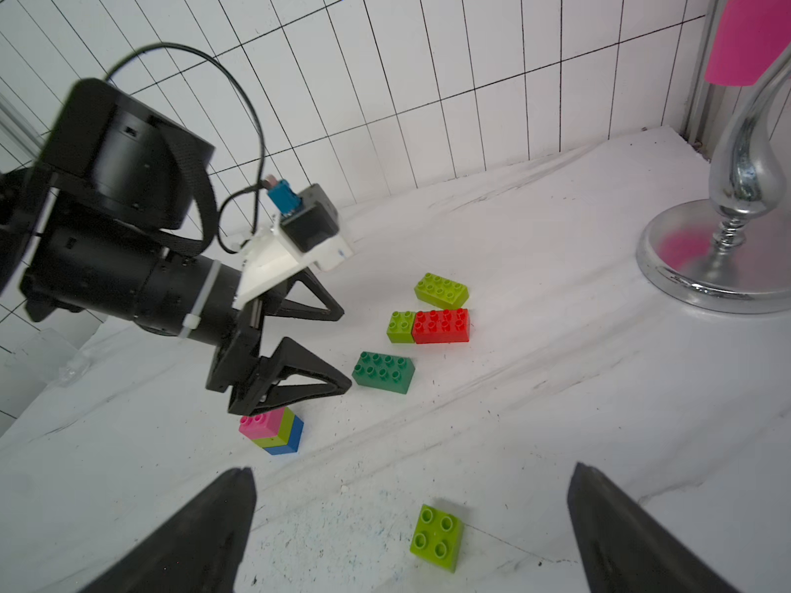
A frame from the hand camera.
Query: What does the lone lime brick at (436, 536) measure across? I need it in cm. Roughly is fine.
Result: 3 centimetres.
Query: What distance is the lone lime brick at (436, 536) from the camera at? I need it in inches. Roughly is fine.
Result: 10 inches.
